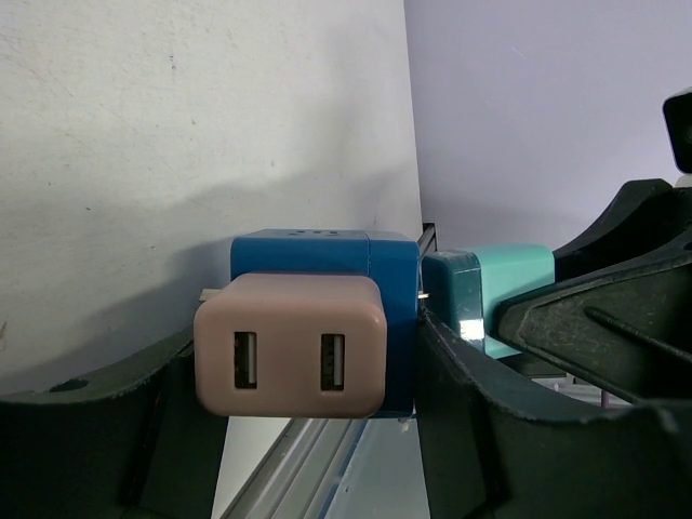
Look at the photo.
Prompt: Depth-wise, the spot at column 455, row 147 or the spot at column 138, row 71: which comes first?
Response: the spot at column 138, row 71

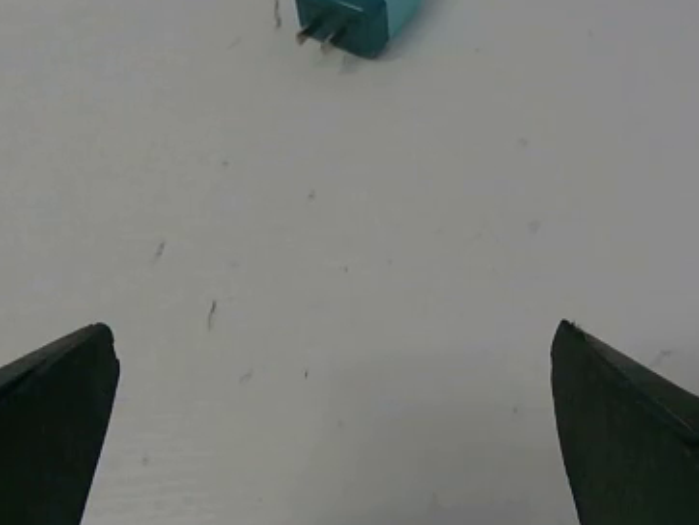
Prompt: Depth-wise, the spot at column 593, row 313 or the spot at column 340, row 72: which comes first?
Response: the spot at column 593, row 313

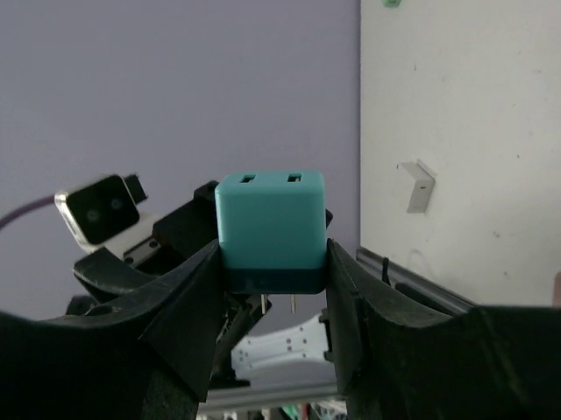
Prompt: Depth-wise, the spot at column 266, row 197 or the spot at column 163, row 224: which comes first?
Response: the spot at column 266, row 197

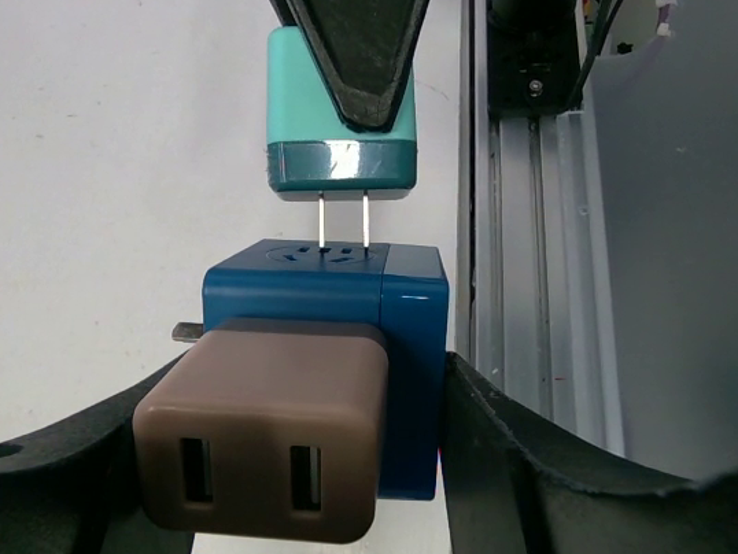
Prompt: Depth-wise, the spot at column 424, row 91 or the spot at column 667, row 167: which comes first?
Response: the spot at column 667, row 167

